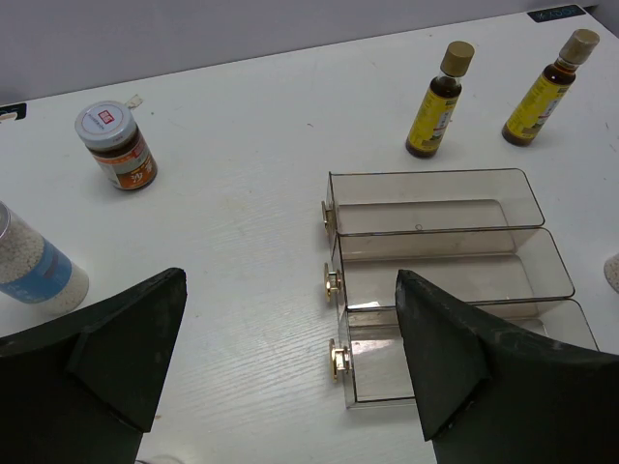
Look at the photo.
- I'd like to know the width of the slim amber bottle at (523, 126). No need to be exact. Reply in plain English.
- Side to side, the width of the slim amber bottle at (523, 126) is about 4cm.
